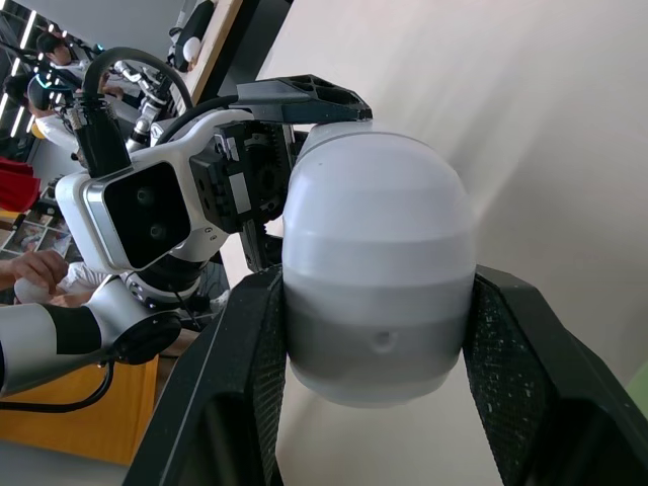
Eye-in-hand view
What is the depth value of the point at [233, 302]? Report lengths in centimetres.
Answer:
7.6
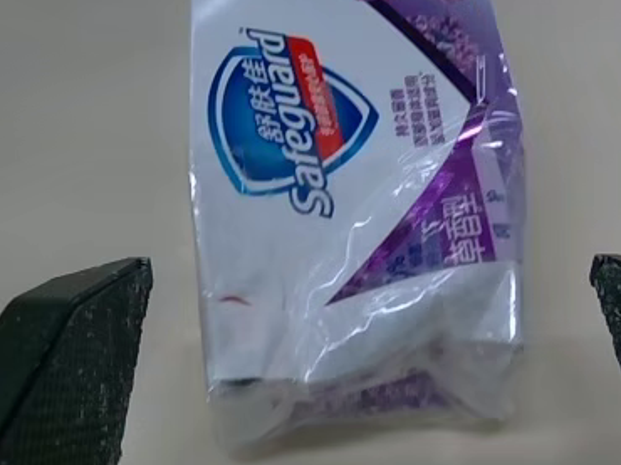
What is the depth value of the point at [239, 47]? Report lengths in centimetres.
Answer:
12.5
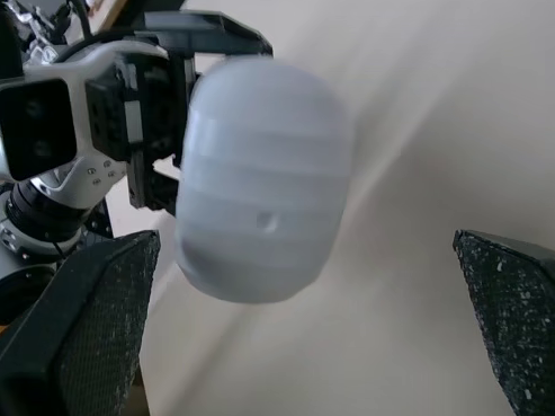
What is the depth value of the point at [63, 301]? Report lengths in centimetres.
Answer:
6.2
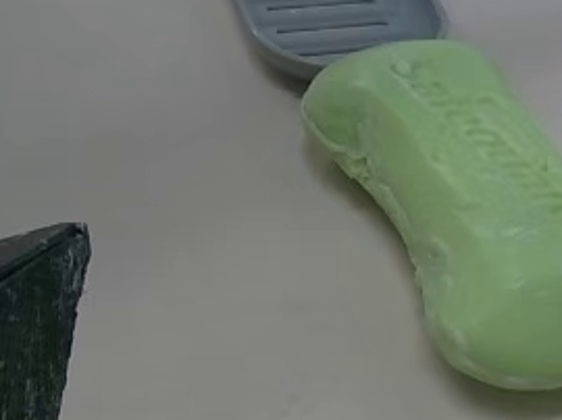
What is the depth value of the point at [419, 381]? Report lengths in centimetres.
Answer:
15.3
